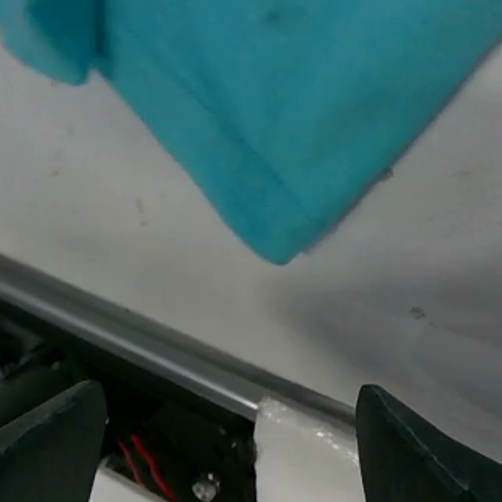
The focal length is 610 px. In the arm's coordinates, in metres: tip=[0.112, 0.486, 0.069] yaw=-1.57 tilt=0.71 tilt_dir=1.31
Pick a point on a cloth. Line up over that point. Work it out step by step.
Cloth: at (288, 73)
Spot straight below the gripper: (339, 304)
Offset right in the picture ≈ -0.017 m
Offset up in the picture ≈ 0.063 m
Picture right, in the arm's axes = (cos(yaw), sin(yaw)) = (cos(-1.57), sin(-1.57)) = (0.001, -1.000)
Picture up, in the arm's axes = (-sin(yaw), cos(yaw)) = (1.000, 0.001)
Move = offset right × picture right + offset up × picture up = -0.017 × (0.001, -1.000) + 0.063 × (1.000, 0.001) = (0.063, 0.017) m
Goal = tip + move = (0.112, 0.486) + (0.063, 0.017) = (0.175, 0.503) m
Length of the move = √(0.063² + 0.017²) = 0.065 m
Lined up before the move (within 0.02 m)? 0.065 ≥ 0.02, so no
